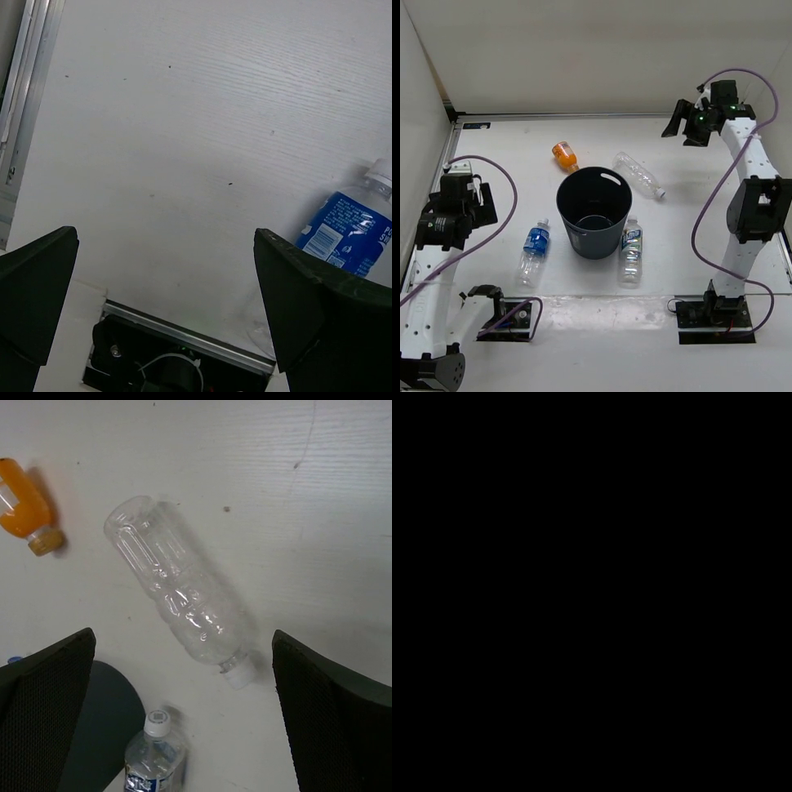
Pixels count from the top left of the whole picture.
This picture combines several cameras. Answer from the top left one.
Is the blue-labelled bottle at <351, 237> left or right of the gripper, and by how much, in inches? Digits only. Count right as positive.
+6.1
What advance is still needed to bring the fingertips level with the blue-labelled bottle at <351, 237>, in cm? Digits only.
6.5
